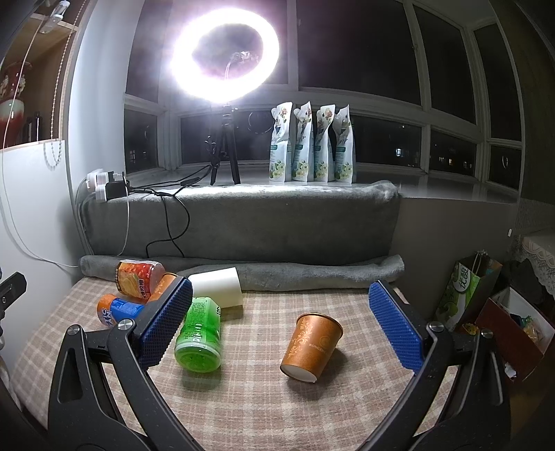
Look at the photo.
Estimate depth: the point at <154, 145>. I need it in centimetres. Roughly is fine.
101 centimetres

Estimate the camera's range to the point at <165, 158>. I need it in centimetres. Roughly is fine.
107 centimetres

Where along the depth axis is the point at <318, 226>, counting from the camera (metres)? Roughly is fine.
0.44 metres

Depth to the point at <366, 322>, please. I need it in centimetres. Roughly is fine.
33 centimetres

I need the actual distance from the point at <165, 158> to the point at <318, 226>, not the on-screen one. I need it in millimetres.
1028 millimetres

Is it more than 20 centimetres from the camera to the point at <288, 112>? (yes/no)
yes

